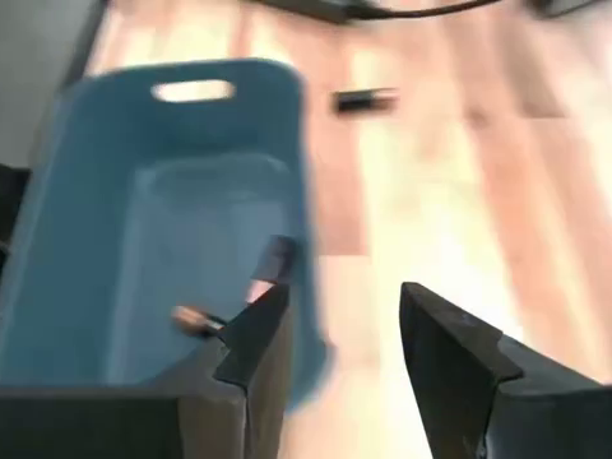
foreground pick, the spot at pixel 466,134 vs the spot at pixel 180,58: the spot at pixel 466,134
the spot at pixel 302,267 observed depth: 26 centimeters
depth at the spot at pixel 218,134: 29 centimeters
farther item, the spot at pixel 157,242 vs the spot at pixel 219,344: the spot at pixel 157,242
the spot at pixel 227,297 range from camera: 26 centimeters
Euclidean distance the spot at pixel 157,242 to the spot at pixel 180,58: 19 centimeters
straight-line distance the spot at pixel 227,297 to the spot at pixel 219,344: 19 centimeters
